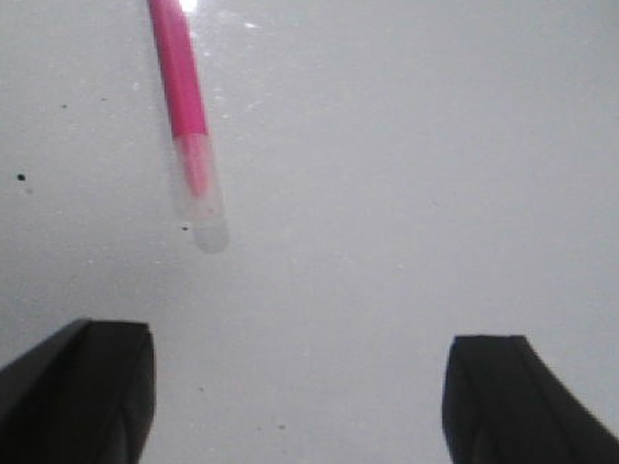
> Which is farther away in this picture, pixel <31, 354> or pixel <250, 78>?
That's pixel <250, 78>.
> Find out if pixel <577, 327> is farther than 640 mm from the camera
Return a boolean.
False
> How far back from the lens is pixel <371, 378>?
I'd say 276 mm.
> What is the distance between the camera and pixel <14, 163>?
Its depth is about 286 mm.
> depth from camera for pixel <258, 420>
I'd estimate 271 mm.
